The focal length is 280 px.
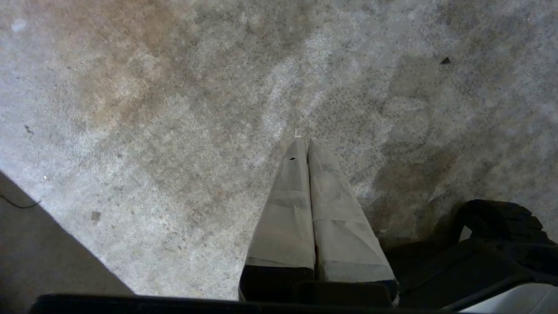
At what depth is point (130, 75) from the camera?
46.4 centimetres

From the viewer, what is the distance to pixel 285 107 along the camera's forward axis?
467 millimetres

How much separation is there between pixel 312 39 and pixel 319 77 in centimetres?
6.0

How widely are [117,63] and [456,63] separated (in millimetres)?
543

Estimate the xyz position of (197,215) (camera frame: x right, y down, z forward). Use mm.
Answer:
(-151, 101, 524)

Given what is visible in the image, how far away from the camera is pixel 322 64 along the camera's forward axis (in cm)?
44.7

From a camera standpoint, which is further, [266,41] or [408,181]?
[408,181]

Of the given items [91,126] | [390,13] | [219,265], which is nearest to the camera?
[390,13]

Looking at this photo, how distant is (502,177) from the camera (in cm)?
48.3

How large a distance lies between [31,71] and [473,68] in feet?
2.37

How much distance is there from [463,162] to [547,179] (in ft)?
0.48

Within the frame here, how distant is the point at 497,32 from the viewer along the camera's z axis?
1.394 ft

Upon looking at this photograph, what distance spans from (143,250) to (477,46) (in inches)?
26.87

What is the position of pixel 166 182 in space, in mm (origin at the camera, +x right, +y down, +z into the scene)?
(-202, 39, 510)

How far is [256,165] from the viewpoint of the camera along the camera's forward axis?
1.624 feet

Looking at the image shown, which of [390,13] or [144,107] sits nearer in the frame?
[390,13]

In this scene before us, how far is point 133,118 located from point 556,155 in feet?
2.35

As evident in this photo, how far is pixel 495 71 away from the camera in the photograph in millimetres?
438

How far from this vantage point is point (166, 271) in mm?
559

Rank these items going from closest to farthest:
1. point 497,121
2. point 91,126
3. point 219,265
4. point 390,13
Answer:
point 390,13
point 497,121
point 91,126
point 219,265

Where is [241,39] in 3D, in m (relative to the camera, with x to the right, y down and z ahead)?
(-0.058, -0.190, 0.443)

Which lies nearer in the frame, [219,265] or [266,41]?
[266,41]

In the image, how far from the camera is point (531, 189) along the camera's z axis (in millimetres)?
486
